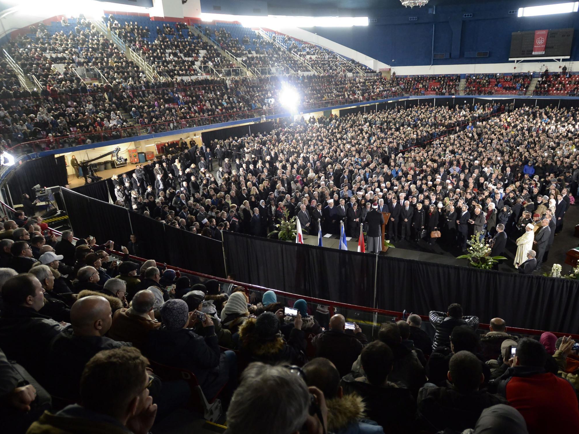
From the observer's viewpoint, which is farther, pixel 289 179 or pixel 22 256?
pixel 289 179

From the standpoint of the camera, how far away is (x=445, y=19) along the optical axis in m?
43.9

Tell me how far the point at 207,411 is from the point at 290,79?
3460 cm

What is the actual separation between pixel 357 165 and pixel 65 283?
44.7ft

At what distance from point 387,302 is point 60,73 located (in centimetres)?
2380

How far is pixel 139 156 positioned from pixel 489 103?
1337 inches

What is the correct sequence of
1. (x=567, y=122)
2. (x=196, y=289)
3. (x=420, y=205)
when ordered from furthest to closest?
1. (x=567, y=122)
2. (x=420, y=205)
3. (x=196, y=289)

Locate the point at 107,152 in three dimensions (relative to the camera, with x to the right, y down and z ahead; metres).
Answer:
(-10.26, -3.65, 22.34)

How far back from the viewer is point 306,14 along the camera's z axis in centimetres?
4540

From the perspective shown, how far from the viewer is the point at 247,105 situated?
92.6 ft

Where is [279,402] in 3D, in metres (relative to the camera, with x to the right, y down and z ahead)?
(-0.04, 0.68, 1.40)

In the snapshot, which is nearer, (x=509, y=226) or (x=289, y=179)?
(x=509, y=226)

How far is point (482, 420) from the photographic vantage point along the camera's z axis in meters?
1.87

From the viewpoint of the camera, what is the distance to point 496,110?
3542 centimetres

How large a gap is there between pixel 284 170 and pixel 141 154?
34.8 feet

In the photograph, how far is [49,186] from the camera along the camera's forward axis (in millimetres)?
16217

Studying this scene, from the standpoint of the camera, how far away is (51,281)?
4305mm

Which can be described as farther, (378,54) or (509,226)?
(378,54)

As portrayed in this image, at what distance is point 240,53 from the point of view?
37063 mm

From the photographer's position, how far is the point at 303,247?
8467 millimetres

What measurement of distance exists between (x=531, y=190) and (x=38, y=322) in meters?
14.5

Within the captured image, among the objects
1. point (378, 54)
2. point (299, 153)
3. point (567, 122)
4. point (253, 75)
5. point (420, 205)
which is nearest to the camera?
point (420, 205)

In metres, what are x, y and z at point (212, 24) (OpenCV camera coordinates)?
(-7.49, -19.00, 38.60)
